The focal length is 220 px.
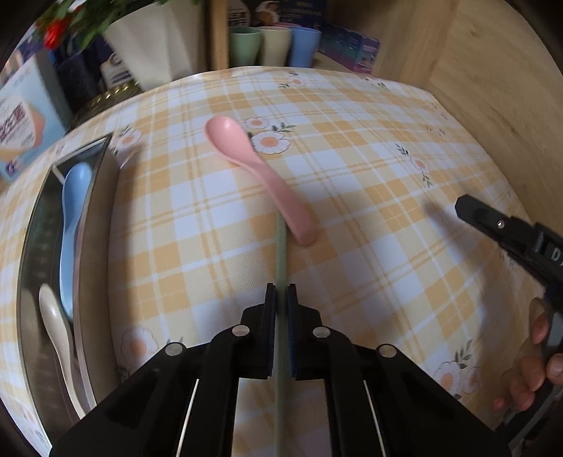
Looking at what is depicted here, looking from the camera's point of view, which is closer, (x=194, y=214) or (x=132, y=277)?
(x=132, y=277)

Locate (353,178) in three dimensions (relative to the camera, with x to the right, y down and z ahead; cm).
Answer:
(6.8, -5.1, 18.7)

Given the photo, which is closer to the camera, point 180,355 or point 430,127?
point 180,355

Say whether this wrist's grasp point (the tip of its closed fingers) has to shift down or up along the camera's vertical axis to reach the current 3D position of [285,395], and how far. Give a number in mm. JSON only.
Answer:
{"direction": "down", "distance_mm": 61}

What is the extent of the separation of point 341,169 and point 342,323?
13.6 centimetres

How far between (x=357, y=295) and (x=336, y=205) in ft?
0.242

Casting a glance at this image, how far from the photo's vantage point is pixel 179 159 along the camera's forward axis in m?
0.181

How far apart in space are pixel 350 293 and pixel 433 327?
8.0 centimetres

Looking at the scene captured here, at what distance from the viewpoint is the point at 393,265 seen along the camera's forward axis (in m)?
0.148

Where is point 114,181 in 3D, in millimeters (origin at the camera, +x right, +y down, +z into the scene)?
(-158, -50, 157)

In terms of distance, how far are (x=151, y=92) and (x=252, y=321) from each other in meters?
0.361

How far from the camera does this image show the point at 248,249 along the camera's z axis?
0.476ft

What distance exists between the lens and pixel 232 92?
0.250 metres

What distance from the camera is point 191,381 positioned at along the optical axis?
2.36 inches

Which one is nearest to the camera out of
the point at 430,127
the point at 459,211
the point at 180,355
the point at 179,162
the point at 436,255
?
the point at 180,355

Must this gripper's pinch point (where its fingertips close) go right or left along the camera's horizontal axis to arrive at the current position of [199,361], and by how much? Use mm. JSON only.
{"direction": "left", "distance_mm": 29}

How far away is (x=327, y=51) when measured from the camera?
0.466 m

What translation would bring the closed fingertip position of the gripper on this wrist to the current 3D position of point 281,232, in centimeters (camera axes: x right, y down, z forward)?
(0.1, -3.5, 1.9)

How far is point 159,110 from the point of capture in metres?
0.224

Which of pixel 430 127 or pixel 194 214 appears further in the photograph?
pixel 430 127

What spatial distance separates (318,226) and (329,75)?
341mm

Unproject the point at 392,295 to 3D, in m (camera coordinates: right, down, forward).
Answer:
(0.081, 0.045, 0.137)

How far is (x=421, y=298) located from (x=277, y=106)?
0.260 metres

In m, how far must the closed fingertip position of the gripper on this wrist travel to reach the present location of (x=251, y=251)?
0.033

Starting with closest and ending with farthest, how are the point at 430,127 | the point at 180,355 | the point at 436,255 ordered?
the point at 180,355 < the point at 436,255 < the point at 430,127

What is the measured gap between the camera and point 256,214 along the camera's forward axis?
159 millimetres

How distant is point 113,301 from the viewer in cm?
11.5
